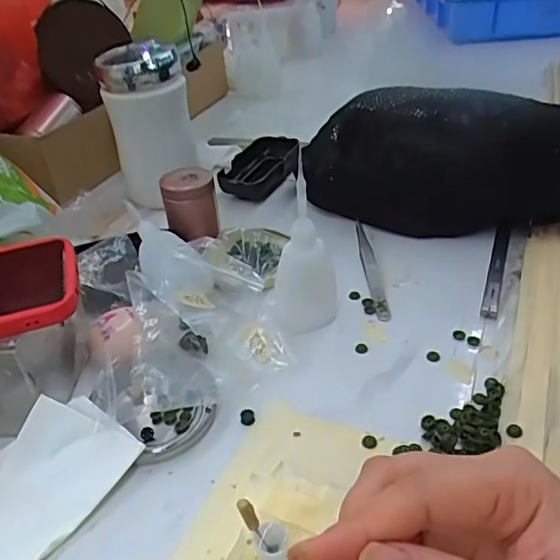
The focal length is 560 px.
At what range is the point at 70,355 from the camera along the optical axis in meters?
0.37

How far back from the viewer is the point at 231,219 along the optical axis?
0.57 metres

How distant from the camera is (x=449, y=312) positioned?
39.8 cm

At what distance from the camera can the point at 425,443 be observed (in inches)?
12.30

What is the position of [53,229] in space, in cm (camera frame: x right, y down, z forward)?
(-18.4, -4.1, 45.6)

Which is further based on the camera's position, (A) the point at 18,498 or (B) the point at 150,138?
(B) the point at 150,138

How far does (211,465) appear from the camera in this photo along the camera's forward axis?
1.026 ft

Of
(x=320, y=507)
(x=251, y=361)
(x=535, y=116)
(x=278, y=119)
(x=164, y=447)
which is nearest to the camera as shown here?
(x=320, y=507)

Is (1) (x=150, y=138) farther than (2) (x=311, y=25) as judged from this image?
No

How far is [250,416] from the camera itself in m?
0.33

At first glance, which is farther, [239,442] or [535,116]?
[535,116]

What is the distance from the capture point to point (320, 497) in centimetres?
25.7

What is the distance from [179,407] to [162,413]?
1.1cm

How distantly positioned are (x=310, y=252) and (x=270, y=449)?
0.13m

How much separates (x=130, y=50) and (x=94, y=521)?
0.40m

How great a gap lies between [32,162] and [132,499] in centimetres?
35.5

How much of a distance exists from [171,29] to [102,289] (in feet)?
1.32

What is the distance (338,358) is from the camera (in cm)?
37.5

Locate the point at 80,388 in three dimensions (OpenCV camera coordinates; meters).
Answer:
(-0.134, 0.073, 0.377)

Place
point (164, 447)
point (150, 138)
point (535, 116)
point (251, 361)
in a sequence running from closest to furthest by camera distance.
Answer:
point (164, 447)
point (251, 361)
point (535, 116)
point (150, 138)

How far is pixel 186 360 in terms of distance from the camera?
0.37 metres

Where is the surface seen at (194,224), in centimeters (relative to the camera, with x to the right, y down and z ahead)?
(-7.2, -4.7, 47.2)

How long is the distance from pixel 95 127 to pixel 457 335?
1.428 ft
